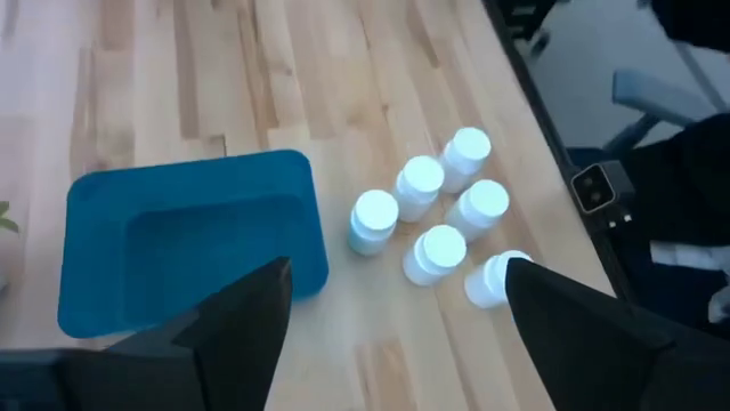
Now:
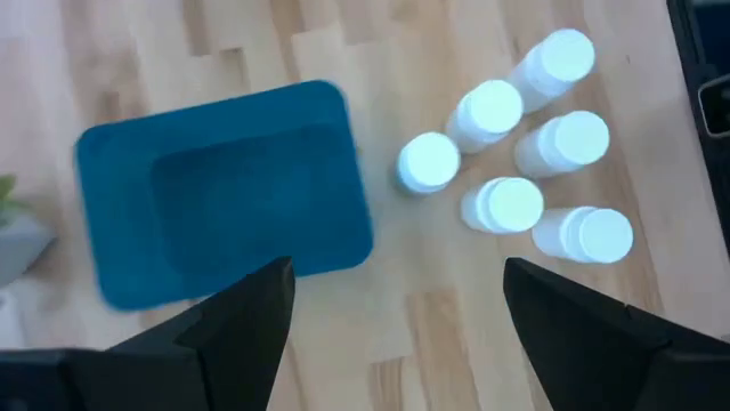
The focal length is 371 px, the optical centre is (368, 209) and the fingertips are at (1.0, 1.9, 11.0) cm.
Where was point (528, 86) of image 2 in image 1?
[449, 167]
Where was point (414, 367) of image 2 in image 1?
out of view
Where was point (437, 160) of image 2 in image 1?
[382, 209]
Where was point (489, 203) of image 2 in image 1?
[425, 247]
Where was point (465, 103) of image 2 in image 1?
[402, 174]
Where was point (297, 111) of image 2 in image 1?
[268, 176]
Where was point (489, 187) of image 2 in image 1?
[424, 235]
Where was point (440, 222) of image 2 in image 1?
[386, 279]
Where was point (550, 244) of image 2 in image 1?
[478, 292]
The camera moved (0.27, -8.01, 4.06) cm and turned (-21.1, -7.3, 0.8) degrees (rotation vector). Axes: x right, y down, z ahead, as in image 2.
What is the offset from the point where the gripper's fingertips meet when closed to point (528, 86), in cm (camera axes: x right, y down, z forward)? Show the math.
In image 1: (449, 167)
Lens distortion: small
Without the rotation = (449, 167) rotated by (21.1, 7.3, -0.8) degrees = (513, 8)
Parallax in y = 8 − 86 = -78 px
Pixels from centre = 8 − 209 = -201 px
Depth = (focal length × move down − pixels from centre × move ahead) / parallax = (371 × (-8.01) − (-201) × 4.06) / (-78) = (-2971.71 − (-816.06)) / (-78) = -2155.65 / (-78) = 27.6 cm
Right of the camera ≈ 12.1 cm
Down from the camera ≈ -9.2 cm
Offset = (right, down, depth) − fingertips = (12.1, -9.2, 27.6) − (1.0, 1.9, 11.0) = (11.1, -11.1, 16.6) cm
Between the fingers? no
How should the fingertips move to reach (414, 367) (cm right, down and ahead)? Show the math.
In image 1: out of view, so can't triangulate
Depth ≈ 31.8 cm
Right of the camera = (x − centre x) × depth / focal length = (414 − 368) × 31.8 / 371 = 3.9 cm
Down from the camera = (y − centre y) × depth / focal length = (367 − 209) × 31.8 / 371 = 13.5 cm
Offset = (right, down, depth) − fingertips = (3.9, 13.5, 31.8) − (1.0, 1.9, 11.0) = (2.9, 11.6, 20.8) cm
Between the fingers? no
